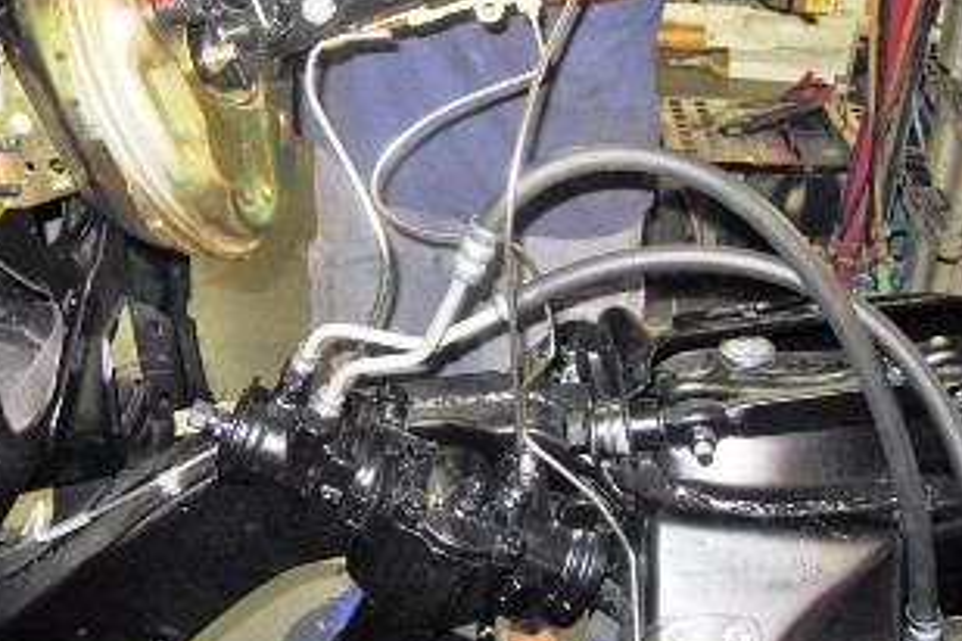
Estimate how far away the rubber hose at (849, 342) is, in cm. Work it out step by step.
Edges: (524, 173), (936, 612)
Real size ≈ 40.4 cm
Size in the image = sqrt((936 - 524)^2 + (612 - 173)^2) = 602 px
Focal length ≈ 1130 px
Distance from the camera = focal length * real size / size in the image = 1130 * 40.4 / 602 = 75.8 cm
